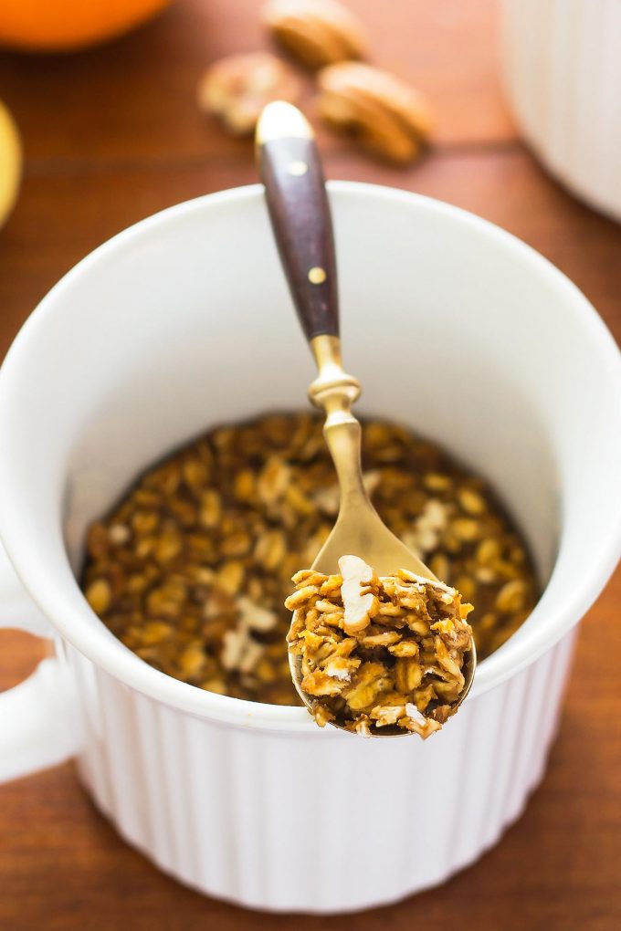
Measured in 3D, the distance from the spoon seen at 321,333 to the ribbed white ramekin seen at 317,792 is eight centimetres.
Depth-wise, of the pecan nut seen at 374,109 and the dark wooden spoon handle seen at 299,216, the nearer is the dark wooden spoon handle.
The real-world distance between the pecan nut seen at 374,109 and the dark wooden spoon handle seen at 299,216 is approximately thirteen centimetres.
